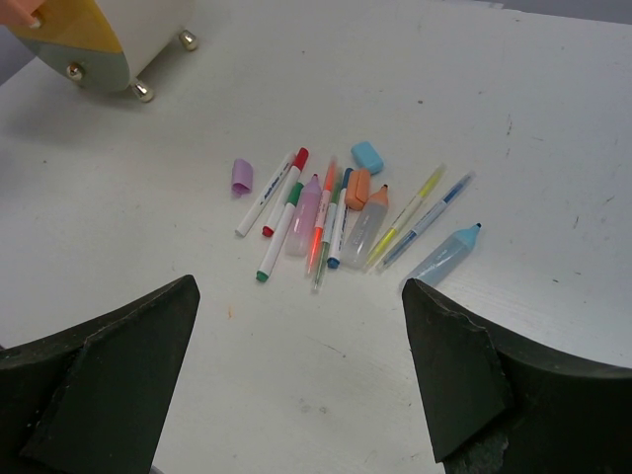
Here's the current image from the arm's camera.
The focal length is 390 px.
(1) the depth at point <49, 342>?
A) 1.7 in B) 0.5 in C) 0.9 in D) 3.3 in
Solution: D) 3.3 in
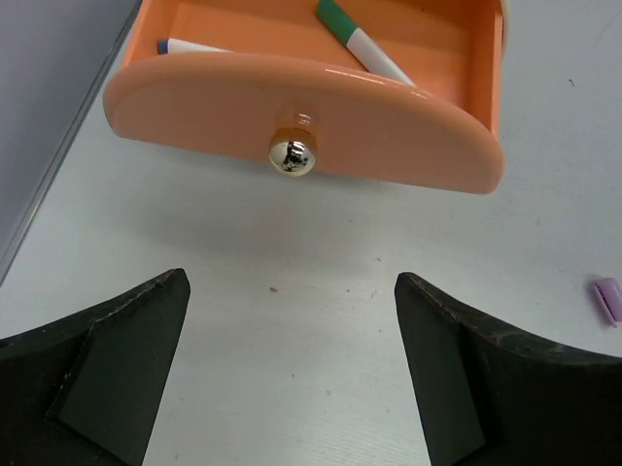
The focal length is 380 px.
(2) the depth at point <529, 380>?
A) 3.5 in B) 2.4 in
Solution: B) 2.4 in
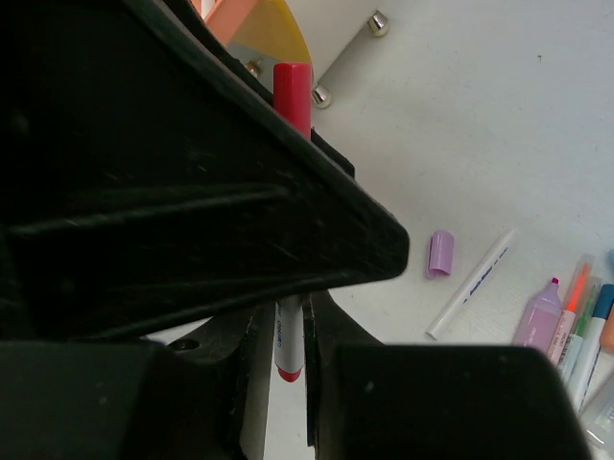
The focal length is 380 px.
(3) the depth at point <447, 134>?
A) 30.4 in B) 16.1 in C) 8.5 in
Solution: B) 16.1 in
